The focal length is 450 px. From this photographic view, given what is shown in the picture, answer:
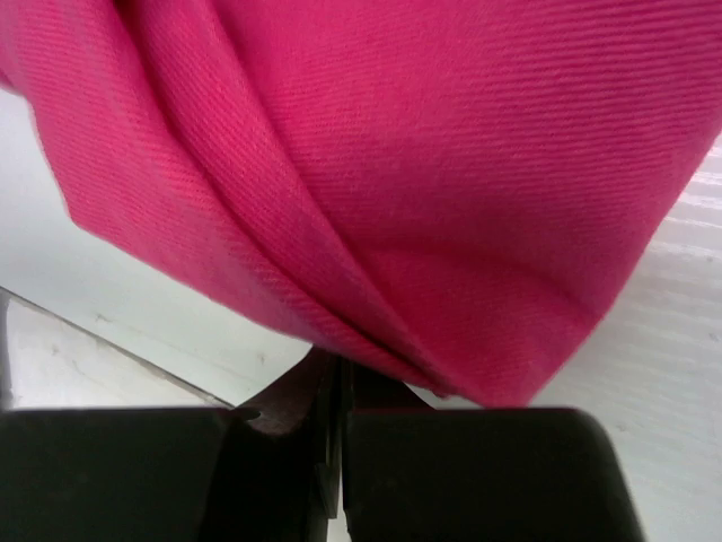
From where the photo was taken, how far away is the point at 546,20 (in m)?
0.073

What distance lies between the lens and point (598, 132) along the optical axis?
7.7cm

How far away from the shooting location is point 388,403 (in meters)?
0.081

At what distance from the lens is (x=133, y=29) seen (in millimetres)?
82

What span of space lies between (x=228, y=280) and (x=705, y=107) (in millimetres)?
93

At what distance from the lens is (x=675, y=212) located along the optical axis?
0.337 ft

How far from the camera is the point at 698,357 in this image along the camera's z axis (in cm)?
10.6

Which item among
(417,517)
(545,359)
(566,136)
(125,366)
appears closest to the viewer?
(417,517)

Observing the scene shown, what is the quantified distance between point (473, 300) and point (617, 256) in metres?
0.031

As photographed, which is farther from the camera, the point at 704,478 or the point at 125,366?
the point at 125,366

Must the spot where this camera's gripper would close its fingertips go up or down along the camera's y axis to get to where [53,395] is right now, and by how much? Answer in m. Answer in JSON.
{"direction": "down", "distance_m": 0.051}

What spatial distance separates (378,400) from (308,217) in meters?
0.036

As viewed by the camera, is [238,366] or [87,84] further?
[238,366]

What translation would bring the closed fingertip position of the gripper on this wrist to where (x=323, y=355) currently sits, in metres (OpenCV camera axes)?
(-0.005, 0.001, -0.039)

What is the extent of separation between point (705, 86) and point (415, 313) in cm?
6.5

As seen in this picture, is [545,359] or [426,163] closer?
[426,163]

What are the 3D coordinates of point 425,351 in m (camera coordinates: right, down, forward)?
(0.013, 0.016, 0.093)

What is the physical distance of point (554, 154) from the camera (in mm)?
79

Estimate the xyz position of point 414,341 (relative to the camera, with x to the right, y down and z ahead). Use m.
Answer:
(0.011, 0.014, 0.092)

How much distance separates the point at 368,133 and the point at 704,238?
0.082 metres

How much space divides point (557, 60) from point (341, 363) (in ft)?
0.245

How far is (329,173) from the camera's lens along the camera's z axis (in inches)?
3.32

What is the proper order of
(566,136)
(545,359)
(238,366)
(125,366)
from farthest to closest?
(125,366), (238,366), (545,359), (566,136)

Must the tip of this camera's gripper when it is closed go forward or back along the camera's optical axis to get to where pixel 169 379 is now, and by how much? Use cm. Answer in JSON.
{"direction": "forward", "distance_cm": 5.3}

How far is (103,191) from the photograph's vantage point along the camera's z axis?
92 millimetres

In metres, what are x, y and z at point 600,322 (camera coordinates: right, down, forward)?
(0.061, 0.012, 0.115)

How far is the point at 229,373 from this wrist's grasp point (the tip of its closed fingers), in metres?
0.064
